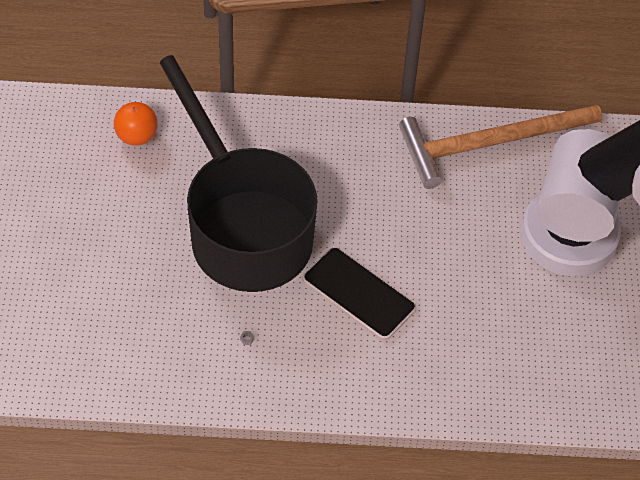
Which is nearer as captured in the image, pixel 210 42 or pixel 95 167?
pixel 95 167

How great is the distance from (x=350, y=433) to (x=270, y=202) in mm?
366

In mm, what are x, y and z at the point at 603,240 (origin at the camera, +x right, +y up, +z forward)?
(380, -1, 2095)

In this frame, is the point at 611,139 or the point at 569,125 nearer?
the point at 611,139

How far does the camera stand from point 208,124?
6.882ft

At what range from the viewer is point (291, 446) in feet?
9.700

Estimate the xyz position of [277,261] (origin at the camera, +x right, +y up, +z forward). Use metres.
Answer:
(-0.055, -0.028, 2.022)

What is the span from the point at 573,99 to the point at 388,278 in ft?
4.882

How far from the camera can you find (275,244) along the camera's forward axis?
6.928 ft

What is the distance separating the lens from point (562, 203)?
6.538 feet

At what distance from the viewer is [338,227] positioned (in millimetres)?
2135

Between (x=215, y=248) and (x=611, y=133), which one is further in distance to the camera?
(x=611, y=133)

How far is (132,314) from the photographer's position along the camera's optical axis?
204.7 cm

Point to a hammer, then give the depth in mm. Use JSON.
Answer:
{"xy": [485, 138], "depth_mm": 2201}

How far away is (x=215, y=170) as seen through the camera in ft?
6.868

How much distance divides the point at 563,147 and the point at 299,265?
37.9 cm

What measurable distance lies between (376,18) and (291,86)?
0.282 meters

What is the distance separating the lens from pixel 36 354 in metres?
2.009
